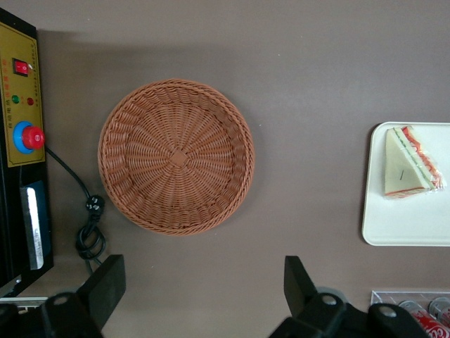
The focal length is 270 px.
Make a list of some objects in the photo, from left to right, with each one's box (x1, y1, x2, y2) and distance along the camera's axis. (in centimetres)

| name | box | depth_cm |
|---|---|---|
| round wicker basket | [98, 79, 255, 235] | 54.9 |
| white rectangular plate | [362, 122, 450, 246] | 59.0 |
| wrapped sandwich | [385, 126, 445, 199] | 51.9 |
| red soda can | [399, 301, 450, 338] | 55.9 |

